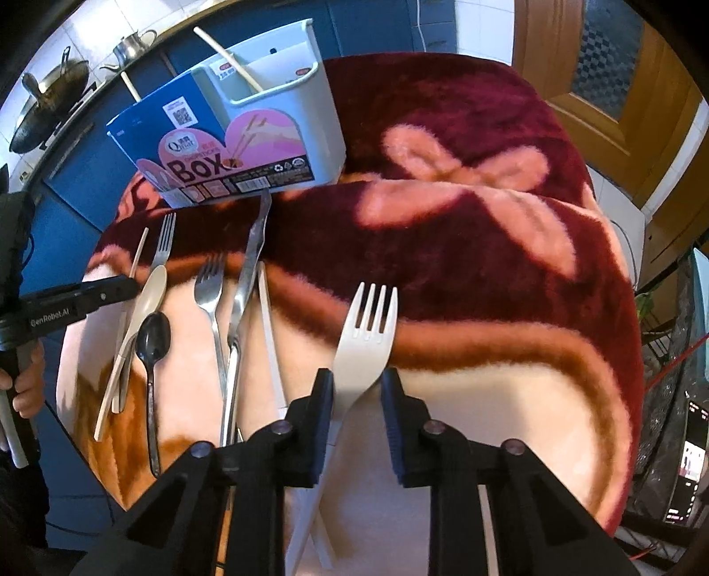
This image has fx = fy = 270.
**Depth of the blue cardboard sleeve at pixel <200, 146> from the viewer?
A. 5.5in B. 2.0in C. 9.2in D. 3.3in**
A. 5.5in

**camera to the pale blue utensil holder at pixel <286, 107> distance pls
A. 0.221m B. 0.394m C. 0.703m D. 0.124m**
D. 0.124m

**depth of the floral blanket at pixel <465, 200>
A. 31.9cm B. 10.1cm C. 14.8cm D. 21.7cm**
C. 14.8cm

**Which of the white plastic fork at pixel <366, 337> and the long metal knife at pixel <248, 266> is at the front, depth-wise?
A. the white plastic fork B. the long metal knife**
A. the white plastic fork

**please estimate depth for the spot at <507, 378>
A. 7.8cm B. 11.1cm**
B. 11.1cm

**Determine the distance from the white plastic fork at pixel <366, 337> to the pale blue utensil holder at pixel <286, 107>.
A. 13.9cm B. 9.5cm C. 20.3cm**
A. 13.9cm

